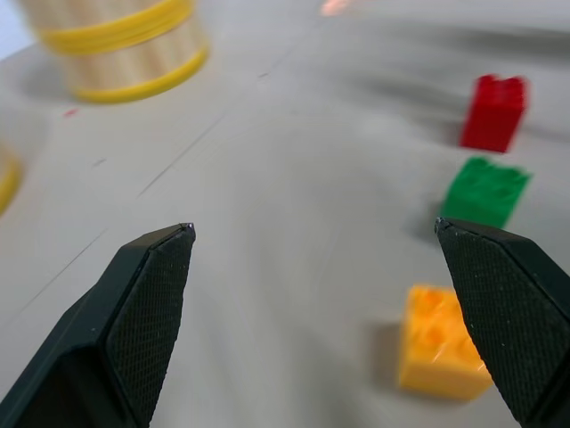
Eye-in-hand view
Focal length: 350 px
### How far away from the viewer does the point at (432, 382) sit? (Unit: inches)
The depth is 5.3 in.

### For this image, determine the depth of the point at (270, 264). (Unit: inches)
Its depth is about 8.2 in.

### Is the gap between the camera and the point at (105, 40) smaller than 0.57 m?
yes

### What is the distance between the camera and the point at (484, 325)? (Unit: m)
Close to 0.078 m.

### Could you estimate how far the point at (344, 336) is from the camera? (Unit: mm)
Maybe 173 mm.

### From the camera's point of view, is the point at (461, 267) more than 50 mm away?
yes

